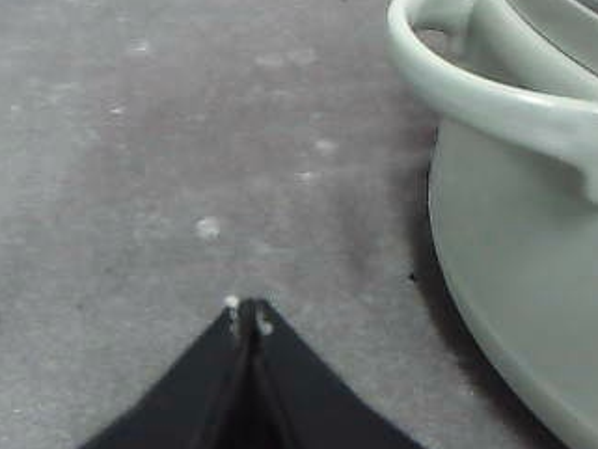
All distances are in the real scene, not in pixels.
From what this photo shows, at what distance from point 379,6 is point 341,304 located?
24.5 centimetres

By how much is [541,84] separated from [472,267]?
0.229 ft

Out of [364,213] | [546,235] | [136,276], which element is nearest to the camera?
[546,235]

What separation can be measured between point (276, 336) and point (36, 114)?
0.993 ft

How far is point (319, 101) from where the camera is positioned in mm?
406

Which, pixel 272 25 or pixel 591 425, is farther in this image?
pixel 272 25

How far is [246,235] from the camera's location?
0.328m

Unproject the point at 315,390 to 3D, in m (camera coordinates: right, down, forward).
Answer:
(0.002, 0.019, 0.101)

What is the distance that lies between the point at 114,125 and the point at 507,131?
0.789 feet

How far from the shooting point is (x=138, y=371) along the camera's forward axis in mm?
275

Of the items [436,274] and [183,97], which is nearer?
[436,274]

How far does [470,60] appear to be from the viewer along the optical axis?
0.751 feet

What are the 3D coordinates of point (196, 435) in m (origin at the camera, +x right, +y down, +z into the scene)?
(-0.011, 0.022, 0.090)

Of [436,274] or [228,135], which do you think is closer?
[436,274]

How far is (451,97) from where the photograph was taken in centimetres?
18.5

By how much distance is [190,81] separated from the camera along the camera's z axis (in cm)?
41.8

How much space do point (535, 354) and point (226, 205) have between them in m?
0.150

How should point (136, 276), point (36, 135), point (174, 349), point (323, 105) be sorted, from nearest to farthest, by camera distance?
point (174, 349) < point (136, 276) < point (36, 135) < point (323, 105)

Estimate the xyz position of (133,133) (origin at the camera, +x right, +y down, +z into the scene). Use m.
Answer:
(-0.076, -0.042, 0.380)

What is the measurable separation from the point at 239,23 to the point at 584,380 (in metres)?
0.311

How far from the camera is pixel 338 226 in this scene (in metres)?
0.335

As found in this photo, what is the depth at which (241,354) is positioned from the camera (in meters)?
0.111

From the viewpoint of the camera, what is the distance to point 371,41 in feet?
1.496
